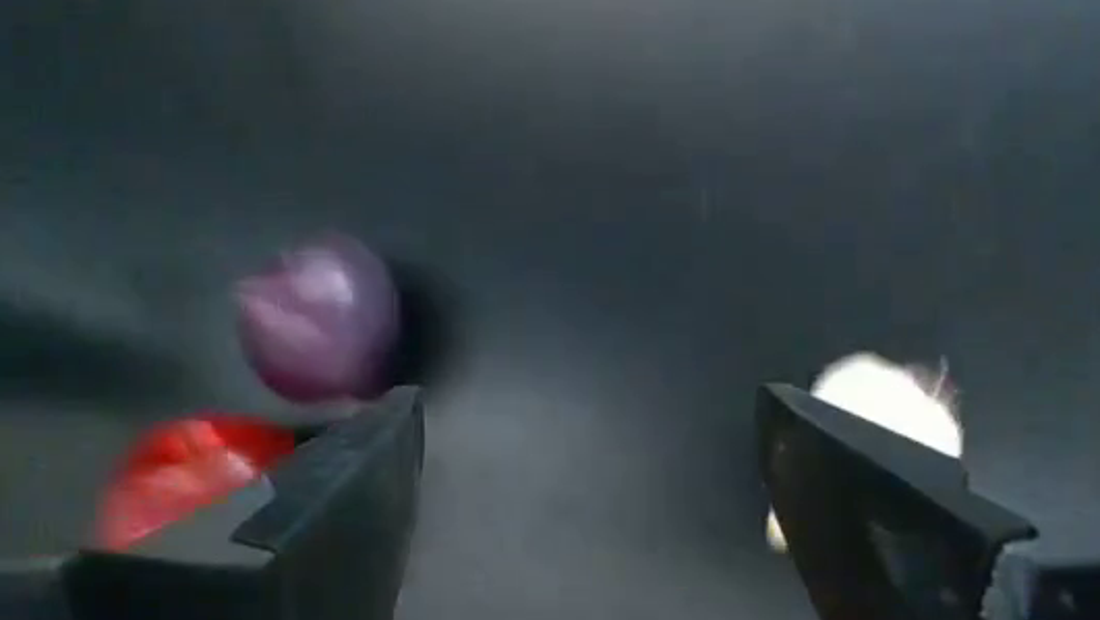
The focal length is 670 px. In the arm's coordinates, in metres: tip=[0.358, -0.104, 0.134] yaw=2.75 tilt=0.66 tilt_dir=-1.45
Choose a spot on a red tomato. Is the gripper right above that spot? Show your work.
Red tomato: pixel (206, 453)
Going straight down, the gripper lands at: (707, 427)
Offset right in the picture ≈ -0.164 m
Offset up in the picture ≈ -0.009 m
Picture right, in the arm's axes = (cos(yaw), sin(yaw)) = (cos(2.75), sin(2.75)) = (-0.924, 0.382)
Picture up, in the arm's axes = (-sin(yaw), cos(yaw)) = (-0.382, -0.924)
Move = offset right × picture right + offset up × picture up = -0.164 × (-0.924, 0.382) + (-0.009) × (-0.382, -0.924) = (0.155, -0.054) m
New position = tip + move = (0.358, -0.104) + (0.155, -0.054) = (0.513, -0.158) m
Distance to move = √(0.155² + (-0.054)²) = 0.164 m
Lined up (within 0.02 m)? 0.164 ≥ 0.02, so no
